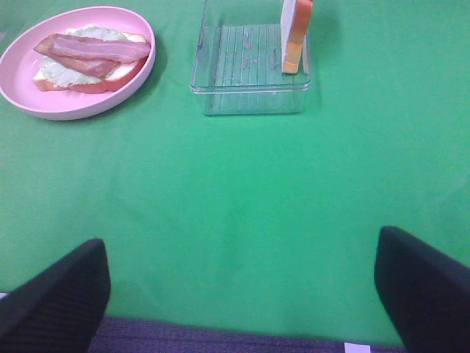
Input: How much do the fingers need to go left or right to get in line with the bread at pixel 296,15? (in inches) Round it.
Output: 3 inches to the right
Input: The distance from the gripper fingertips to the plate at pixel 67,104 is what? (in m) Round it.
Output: 0.41 metres
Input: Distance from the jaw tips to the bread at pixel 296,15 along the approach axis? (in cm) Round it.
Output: 32 centimetres
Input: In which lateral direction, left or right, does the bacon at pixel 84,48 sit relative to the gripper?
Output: Left
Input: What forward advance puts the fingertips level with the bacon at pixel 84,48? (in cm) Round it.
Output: 40 centimetres
